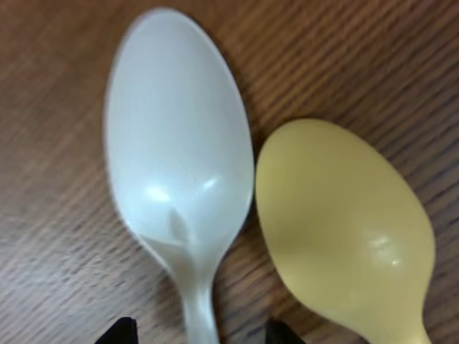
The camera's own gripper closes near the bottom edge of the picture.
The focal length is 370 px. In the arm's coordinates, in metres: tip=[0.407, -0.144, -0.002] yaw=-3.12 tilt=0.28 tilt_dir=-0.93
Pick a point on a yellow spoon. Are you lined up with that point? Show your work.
Yellow spoon: at (343, 215)
Where the gripper would land: (204, 321)
Gap right in the image ≈ 0.031 m
Gap up in the image ≈ 0.034 m
Image right, in the arm's axes = (cos(yaw), sin(yaw)) = (cos(-3.12), sin(-3.12)) = (-1.000, -0.022)
Image up, in the arm's axes = (-sin(yaw), cos(yaw)) = (0.022, -1.000)
Move = gap right × image right + gap up × image up = 0.031 × (-1.000, -0.022) + 0.034 × (0.022, -1.000) = (-0.030, -0.035) m
Target = tip + move = (0.407, -0.144) + (-0.030, -0.035) = (0.377, -0.179) m
Distance to move = √((-0.030)² + (-0.035)²) = 0.046 m
Lined up (within 0.02 m)? 0.046 ≥ 0.02, so no
